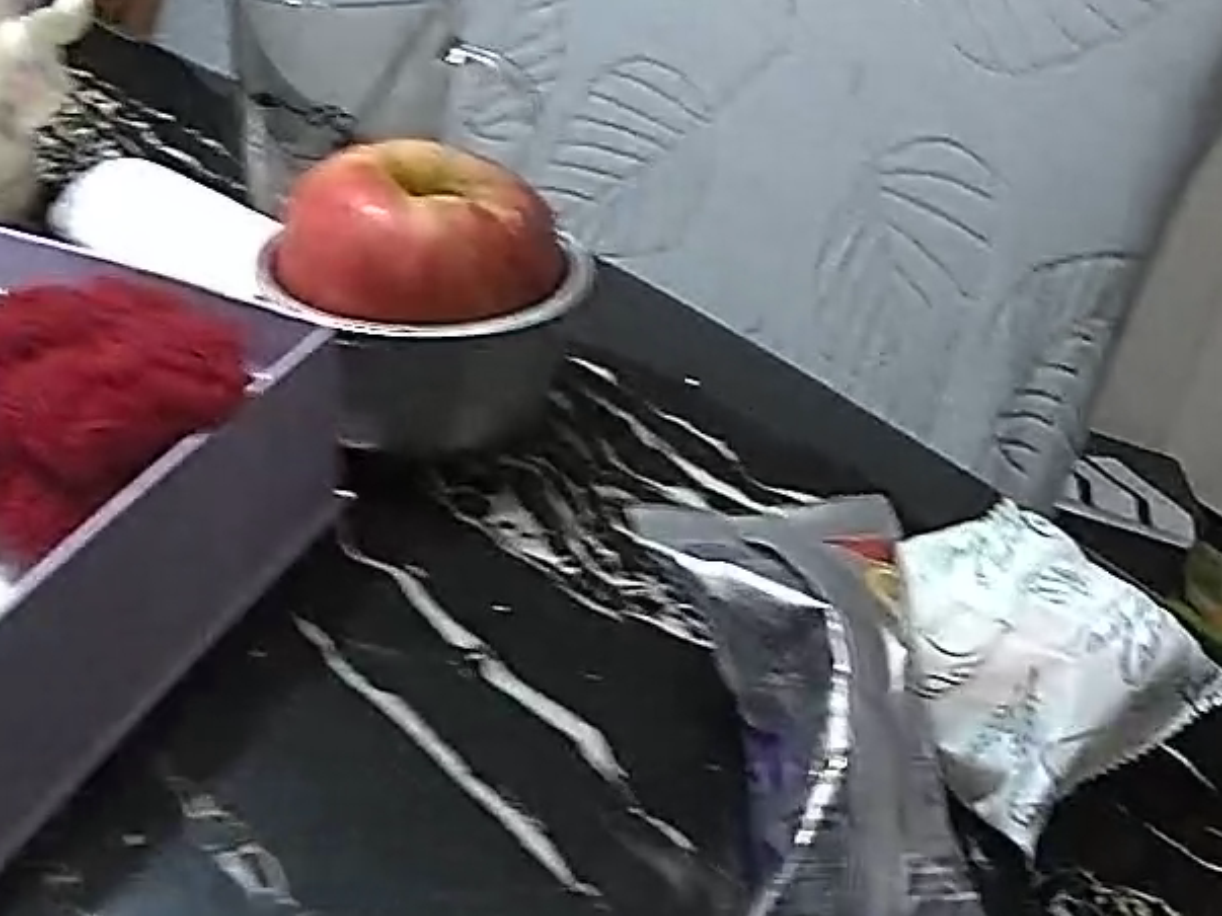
the apple z-depth: 32.0cm
the apple grasp width: 7.7cm
